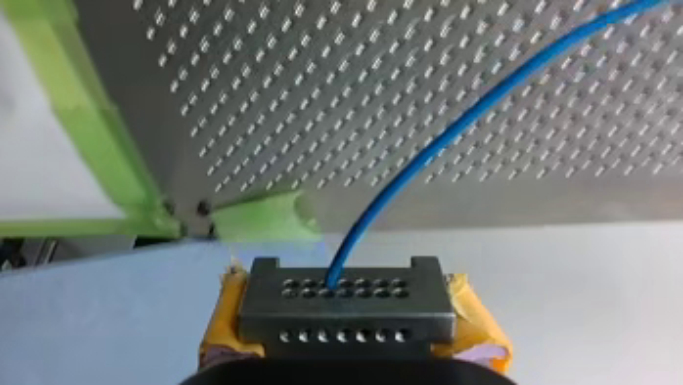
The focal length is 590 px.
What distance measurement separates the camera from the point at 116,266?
1.671ft

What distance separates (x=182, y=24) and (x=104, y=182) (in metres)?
0.170

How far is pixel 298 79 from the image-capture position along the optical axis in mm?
373

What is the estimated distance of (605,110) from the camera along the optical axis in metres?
0.381

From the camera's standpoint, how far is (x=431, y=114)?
394 millimetres

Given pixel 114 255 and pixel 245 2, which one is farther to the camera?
pixel 114 255

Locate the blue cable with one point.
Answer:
(507, 88)

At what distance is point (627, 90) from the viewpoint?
37.0 cm

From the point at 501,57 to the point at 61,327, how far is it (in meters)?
0.449

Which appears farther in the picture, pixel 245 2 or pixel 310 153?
pixel 310 153

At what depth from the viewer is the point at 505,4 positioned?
1.078ft

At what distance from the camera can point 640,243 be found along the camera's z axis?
79.8 cm

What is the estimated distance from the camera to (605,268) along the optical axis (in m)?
0.843

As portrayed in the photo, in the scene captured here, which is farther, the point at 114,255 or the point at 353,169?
the point at 114,255

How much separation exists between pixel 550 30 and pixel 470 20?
46mm

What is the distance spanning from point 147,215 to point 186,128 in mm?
116

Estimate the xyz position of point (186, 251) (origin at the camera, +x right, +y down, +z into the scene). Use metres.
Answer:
(-0.135, 0.051, 0.512)

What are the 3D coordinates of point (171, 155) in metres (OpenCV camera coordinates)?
(-0.123, -0.027, 0.426)
